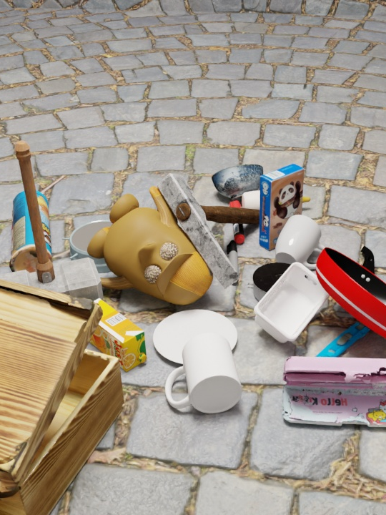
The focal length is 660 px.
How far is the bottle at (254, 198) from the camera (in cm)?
139.1
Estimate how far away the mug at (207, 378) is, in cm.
94.6
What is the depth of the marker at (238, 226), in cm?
134.8
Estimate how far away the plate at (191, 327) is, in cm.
105.3
